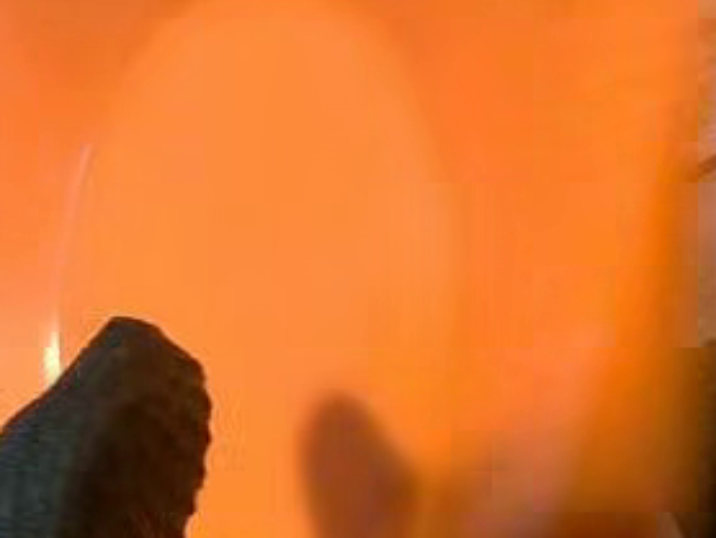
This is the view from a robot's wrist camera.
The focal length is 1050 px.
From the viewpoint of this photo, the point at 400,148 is 0.14 m away.
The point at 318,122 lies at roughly 0.15 m from the camera.
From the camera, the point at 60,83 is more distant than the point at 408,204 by 0.04 m.
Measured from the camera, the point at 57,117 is 0.18 m away.
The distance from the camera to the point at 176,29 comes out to 0.17 m.
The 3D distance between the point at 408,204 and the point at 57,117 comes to 0.07 m.
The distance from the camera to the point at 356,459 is 0.13 m.
